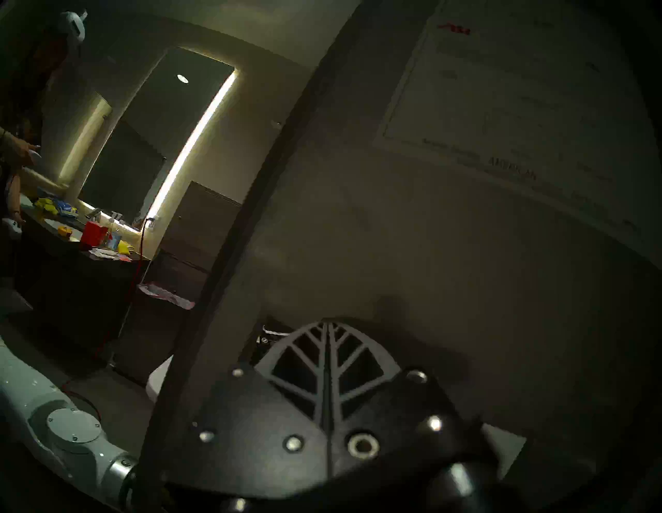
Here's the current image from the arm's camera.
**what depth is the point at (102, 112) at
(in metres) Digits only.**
2.22

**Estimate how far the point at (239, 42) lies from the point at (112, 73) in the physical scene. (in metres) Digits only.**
1.58

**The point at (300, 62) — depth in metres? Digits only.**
2.29

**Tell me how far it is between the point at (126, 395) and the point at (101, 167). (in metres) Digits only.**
2.32

